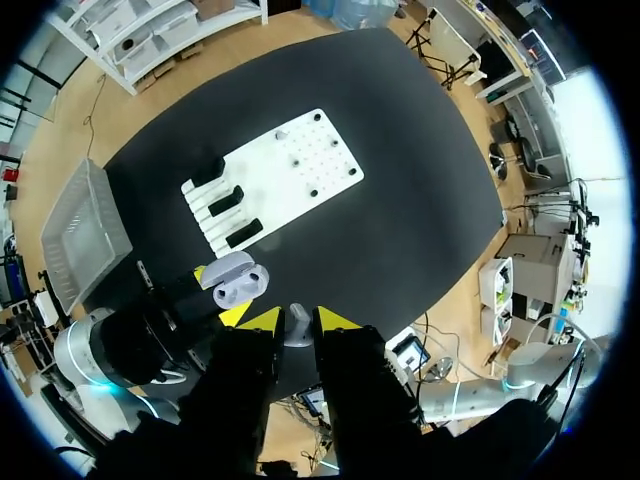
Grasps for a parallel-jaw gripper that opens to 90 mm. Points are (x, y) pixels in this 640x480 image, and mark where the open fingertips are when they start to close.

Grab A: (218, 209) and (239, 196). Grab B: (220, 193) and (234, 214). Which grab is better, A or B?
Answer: B

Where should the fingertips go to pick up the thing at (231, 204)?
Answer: [[222, 192], [234, 213]]

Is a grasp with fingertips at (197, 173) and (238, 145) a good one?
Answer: No

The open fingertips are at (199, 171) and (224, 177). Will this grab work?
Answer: No

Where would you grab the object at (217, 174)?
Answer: [[205, 163], [217, 185]]

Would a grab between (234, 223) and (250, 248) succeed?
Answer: Yes

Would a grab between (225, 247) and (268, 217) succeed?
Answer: Yes

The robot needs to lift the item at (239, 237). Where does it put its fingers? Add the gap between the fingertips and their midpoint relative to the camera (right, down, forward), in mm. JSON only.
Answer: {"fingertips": [[240, 222], [252, 243]], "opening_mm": 42, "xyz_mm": [-100, 0, 341]}

